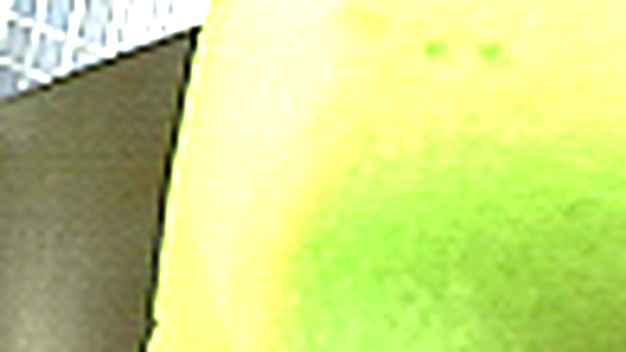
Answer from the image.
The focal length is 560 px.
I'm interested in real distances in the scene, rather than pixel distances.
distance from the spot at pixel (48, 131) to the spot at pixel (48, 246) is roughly 3 inches
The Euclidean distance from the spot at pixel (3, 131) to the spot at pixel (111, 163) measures 4 inches.
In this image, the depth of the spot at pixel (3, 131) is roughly 13 inches.
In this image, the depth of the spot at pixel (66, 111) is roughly 12 inches.
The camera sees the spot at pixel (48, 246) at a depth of 12 inches.
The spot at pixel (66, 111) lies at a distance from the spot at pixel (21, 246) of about 3 inches.
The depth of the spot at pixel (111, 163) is 11 inches.
